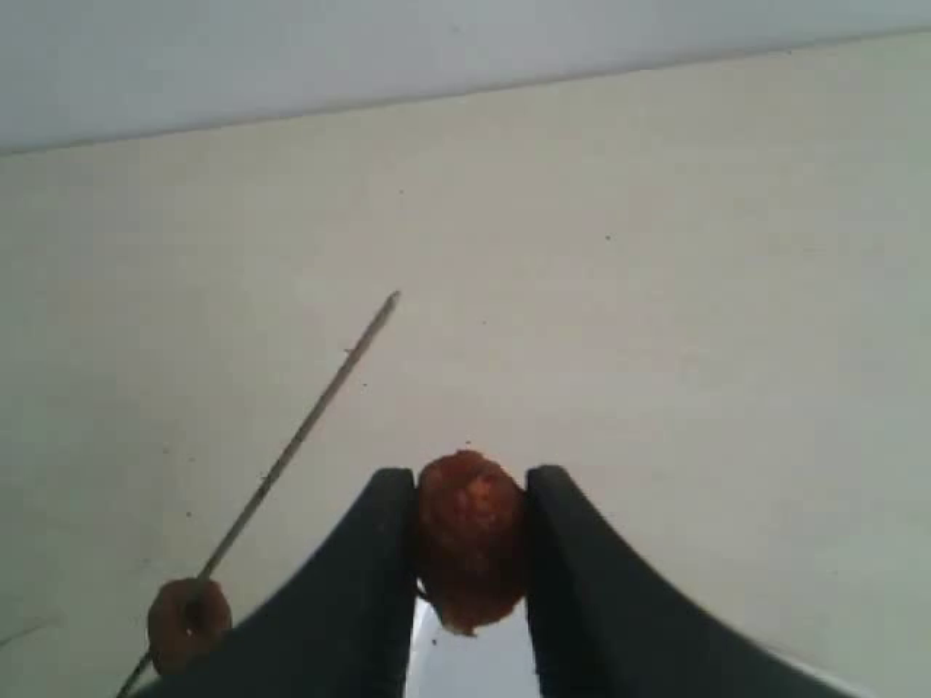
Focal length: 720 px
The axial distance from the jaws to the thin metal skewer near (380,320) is 258mm.
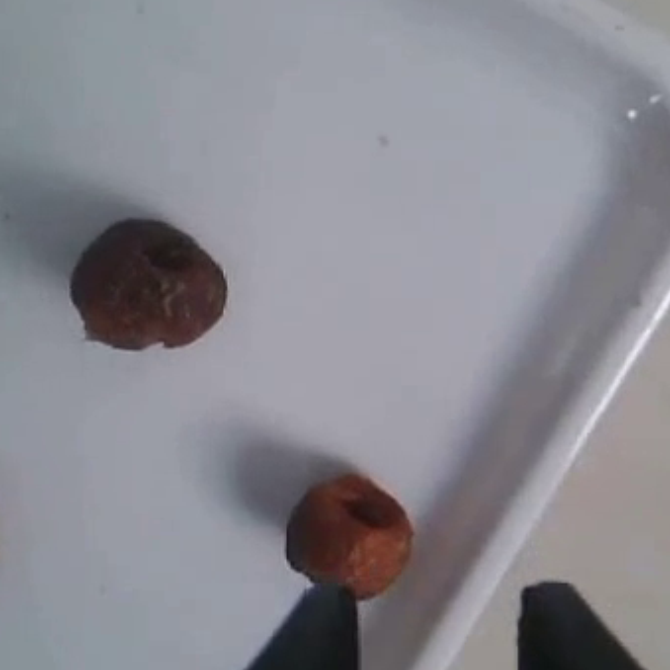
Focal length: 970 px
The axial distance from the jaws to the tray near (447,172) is 97mm.
